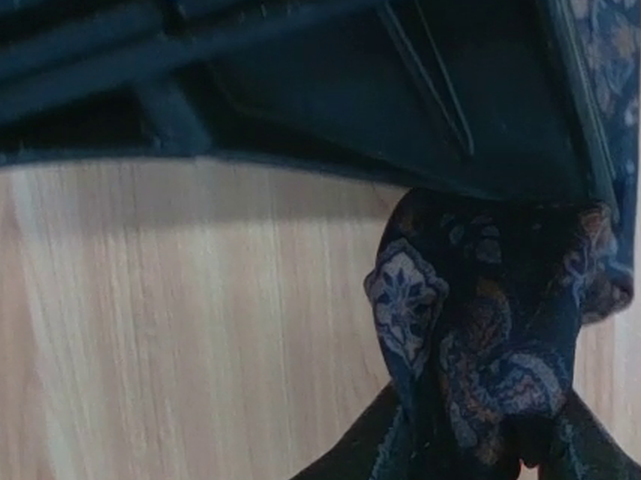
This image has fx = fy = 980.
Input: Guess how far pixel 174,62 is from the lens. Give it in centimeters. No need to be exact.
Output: 14
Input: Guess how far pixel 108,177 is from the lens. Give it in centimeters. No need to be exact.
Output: 23
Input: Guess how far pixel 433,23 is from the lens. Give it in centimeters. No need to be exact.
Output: 14
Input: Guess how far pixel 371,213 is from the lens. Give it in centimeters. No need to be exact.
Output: 21
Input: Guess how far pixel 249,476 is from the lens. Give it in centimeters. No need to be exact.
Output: 23
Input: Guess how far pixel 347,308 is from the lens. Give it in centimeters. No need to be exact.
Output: 22
